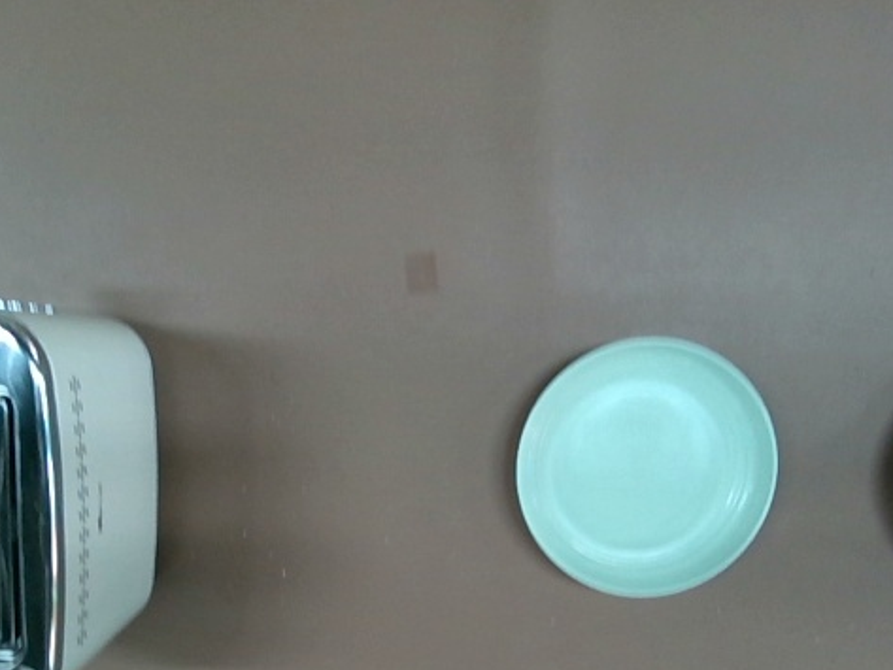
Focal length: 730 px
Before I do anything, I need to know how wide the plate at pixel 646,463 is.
The width across the plate at pixel 646,463 works out to 19.8 cm.
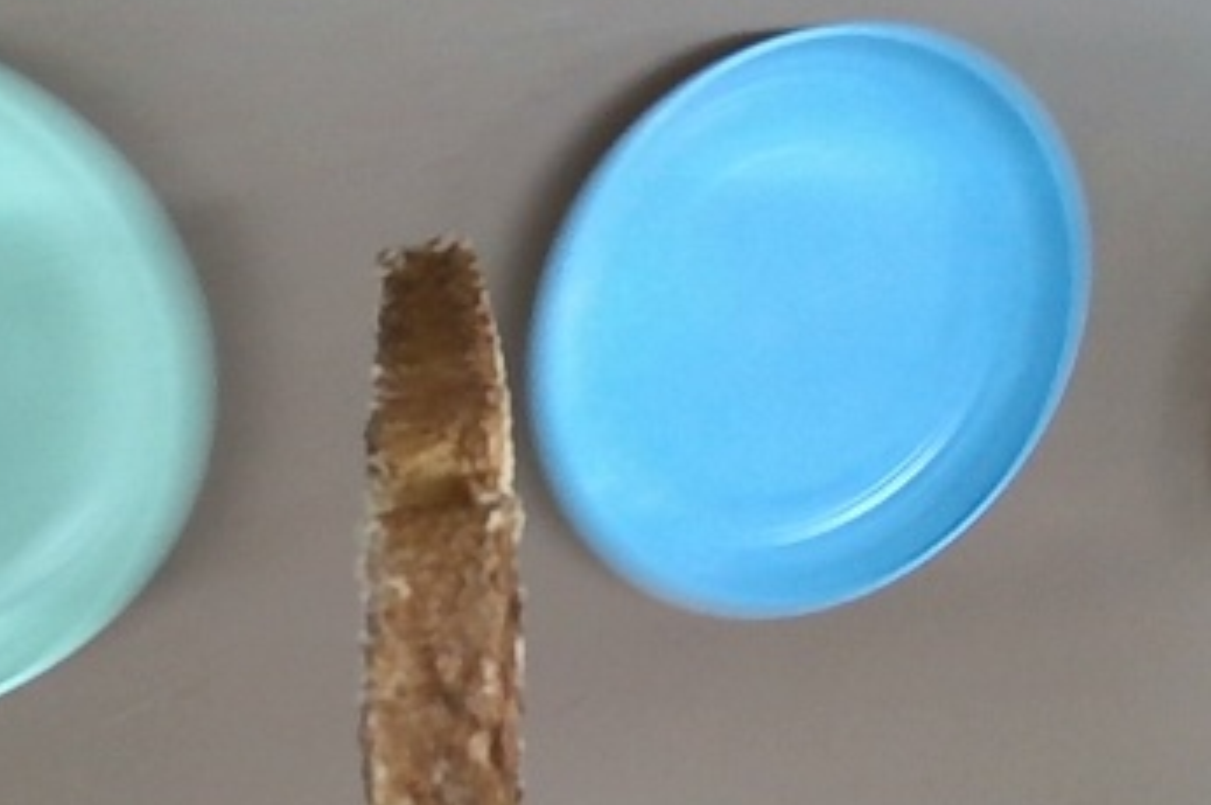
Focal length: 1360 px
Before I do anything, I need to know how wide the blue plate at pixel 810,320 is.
The width across the blue plate at pixel 810,320 works out to 20.3 cm.
